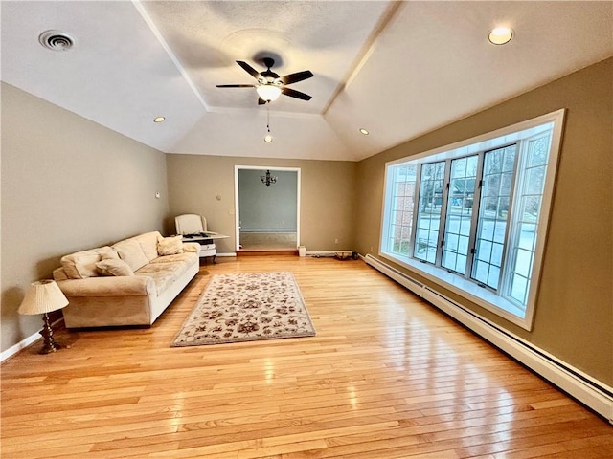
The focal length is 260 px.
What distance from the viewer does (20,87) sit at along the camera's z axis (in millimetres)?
2361

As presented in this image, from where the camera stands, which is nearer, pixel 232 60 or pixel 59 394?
pixel 59 394

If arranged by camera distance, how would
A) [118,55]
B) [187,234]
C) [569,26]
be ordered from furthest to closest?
[187,234] → [118,55] → [569,26]

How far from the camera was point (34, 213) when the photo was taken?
2512 millimetres

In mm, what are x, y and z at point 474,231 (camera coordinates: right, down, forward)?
(2230, 32, 3396)

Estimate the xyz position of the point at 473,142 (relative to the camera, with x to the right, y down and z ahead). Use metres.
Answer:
(1.91, -1.00, 2.92)

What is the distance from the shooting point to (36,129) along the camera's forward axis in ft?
8.34

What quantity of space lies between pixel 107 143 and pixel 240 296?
9.60ft

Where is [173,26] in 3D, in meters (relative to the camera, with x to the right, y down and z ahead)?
(-1.26, -1.93, 2.42)

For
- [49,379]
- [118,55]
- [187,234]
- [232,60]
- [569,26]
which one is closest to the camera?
[569,26]

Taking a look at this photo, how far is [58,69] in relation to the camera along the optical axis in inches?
94.8

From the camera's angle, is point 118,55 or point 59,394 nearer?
point 59,394

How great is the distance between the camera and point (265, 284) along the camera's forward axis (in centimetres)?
425

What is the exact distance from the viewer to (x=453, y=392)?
1988 mm

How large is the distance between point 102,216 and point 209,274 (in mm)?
1914

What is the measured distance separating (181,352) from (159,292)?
2.92ft

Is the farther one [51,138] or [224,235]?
[224,235]

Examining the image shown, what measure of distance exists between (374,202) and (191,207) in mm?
4238

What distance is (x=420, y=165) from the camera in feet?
14.7

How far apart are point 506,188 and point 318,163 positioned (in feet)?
13.6

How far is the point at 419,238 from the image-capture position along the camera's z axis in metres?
4.55

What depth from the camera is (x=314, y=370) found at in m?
2.20

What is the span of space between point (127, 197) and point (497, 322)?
5.37 metres
